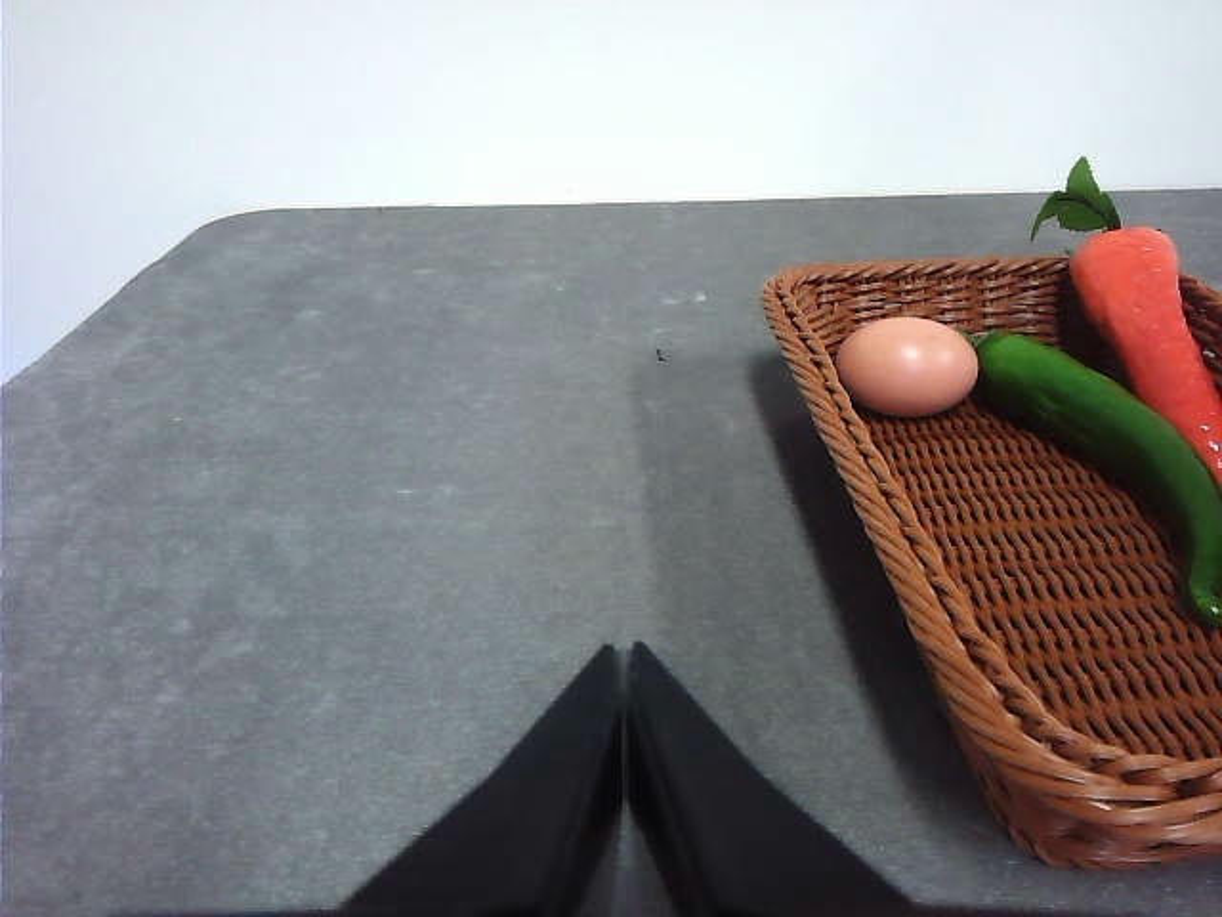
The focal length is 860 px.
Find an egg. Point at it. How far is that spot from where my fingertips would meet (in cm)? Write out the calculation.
Where the fingertips would meet: at (631, 668), depth ≈ 12.3 cm
Egg: at (905, 367), depth ≈ 37.5 cm
Forward = object depth − fingertip depth = 37.5 − 12.3 = 25.2 cm
Right of the fingertips ≈ 12.0 cm
Down from the fingertips ≈ -6.9 cm
Straight-line distance = √(forward² + right² + down²) = √(25.2² + 12.0² + (-6.9)²) = 28.8 cm
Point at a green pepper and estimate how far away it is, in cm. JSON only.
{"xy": [1033, 381], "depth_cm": 36.9}
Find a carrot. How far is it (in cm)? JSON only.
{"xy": [1127, 268], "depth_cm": 37.5}
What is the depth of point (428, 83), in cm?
66.3
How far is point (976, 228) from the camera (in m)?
0.65
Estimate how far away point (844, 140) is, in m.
0.71
